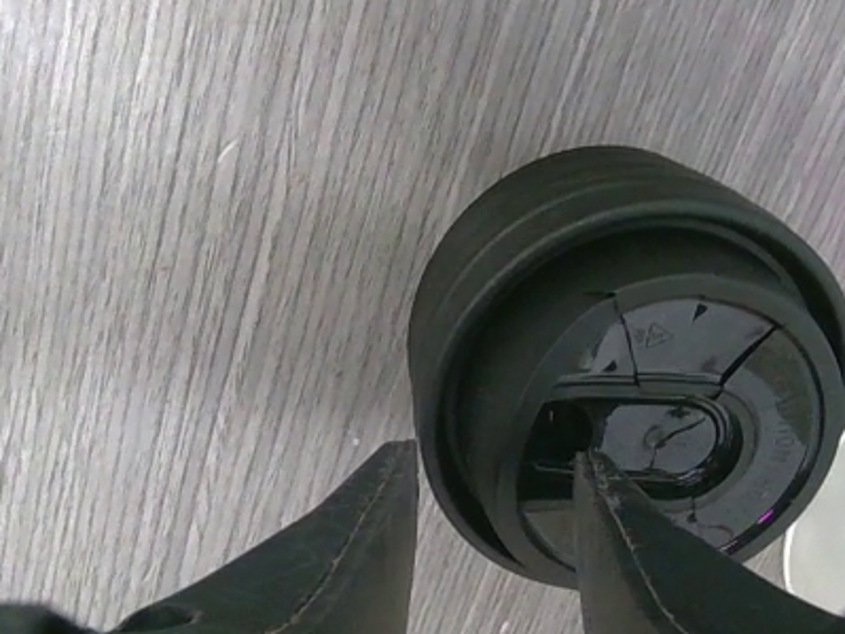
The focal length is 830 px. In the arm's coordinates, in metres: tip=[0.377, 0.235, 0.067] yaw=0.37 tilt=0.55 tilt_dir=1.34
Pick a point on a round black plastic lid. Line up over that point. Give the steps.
Round black plastic lid: at (672, 314)
Where the gripper would land: (489, 468)
Gap right in the image ~ 0.030 m
Gap up in the image ~ 0.028 m
Image right, in the arm's axes = (cos(yaw), sin(yaw)) = (cos(0.37), sin(0.37)) = (0.932, 0.362)
Image up, in the arm's axes = (-sin(yaw), cos(yaw)) = (-0.362, 0.932)
Move = gap right * image right + gap up * image up = 0.030 * (0.932, 0.362) + 0.028 * (-0.362, 0.932) = (0.018, 0.037) m
New position = tip + move = (0.377, 0.235) + (0.018, 0.037) = (0.395, 0.272) m
Length of the move = sqrt(0.018**2 + 0.037**2) = 0.041 m
Lined up already (within 0.02 m)? 0.041 >= 0.02, so no
